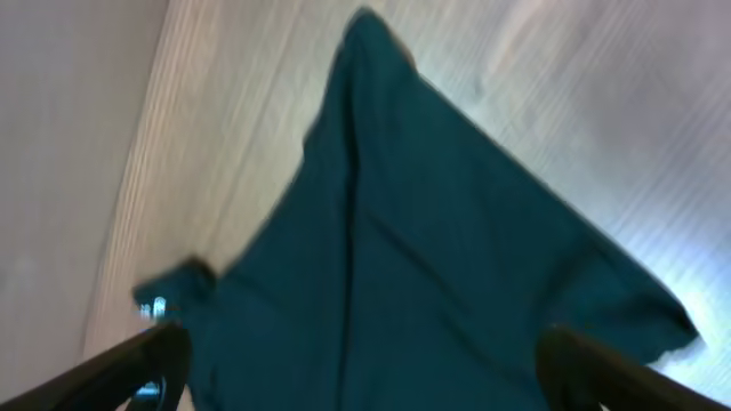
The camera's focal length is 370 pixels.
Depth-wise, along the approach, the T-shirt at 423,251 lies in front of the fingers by 0.256 metres.
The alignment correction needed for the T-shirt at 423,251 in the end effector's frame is 0.061 metres to the right and 0.132 metres down.
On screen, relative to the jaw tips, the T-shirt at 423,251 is higher.
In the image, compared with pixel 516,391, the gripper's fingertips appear higher.
